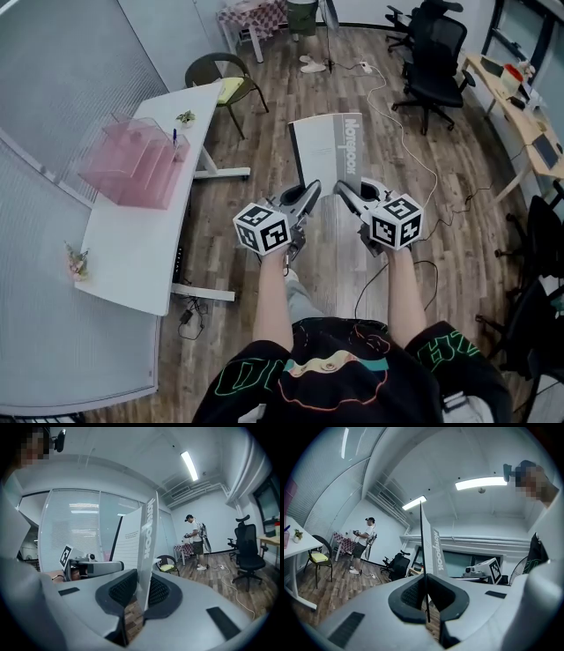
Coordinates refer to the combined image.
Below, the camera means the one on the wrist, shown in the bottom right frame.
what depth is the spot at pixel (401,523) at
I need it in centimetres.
around 379.9 centimetres
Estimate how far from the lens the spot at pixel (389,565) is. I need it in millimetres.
around 2410 millimetres
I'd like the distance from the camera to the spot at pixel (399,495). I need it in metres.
around 2.603 metres
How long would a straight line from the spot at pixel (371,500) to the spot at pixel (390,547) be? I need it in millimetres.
around 2530 millimetres
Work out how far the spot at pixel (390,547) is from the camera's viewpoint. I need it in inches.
around 127.4 inches
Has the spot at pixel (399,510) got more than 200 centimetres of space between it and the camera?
yes
